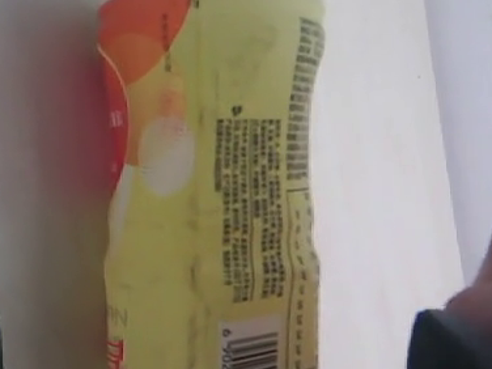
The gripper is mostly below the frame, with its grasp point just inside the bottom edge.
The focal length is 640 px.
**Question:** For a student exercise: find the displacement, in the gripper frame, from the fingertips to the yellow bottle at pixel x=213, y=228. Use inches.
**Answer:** 0.1 in to the right, 0.2 in up and 1.8 in forward.

